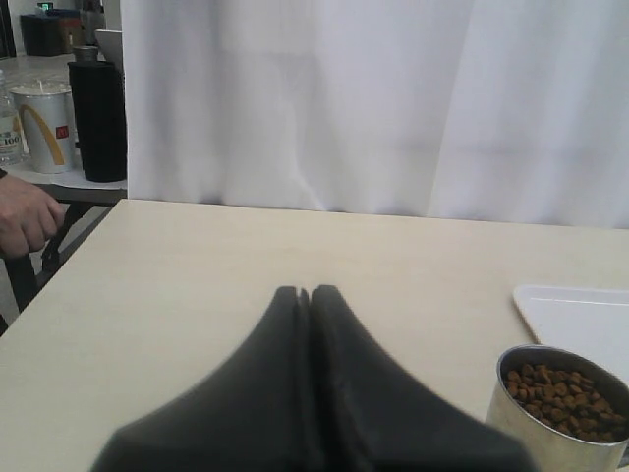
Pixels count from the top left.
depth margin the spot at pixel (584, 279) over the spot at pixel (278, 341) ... 47.7 cm.
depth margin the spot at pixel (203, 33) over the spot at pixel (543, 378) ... 25.6 cm.
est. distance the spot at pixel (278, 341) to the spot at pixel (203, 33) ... 56.8 cm.
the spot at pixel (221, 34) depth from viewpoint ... 58.7 cm.
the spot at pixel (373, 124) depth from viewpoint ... 63.5 cm.
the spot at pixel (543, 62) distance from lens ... 60.5 cm.
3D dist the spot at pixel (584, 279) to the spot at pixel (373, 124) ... 31.1 cm.
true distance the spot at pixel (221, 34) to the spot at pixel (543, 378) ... 49.3 cm.
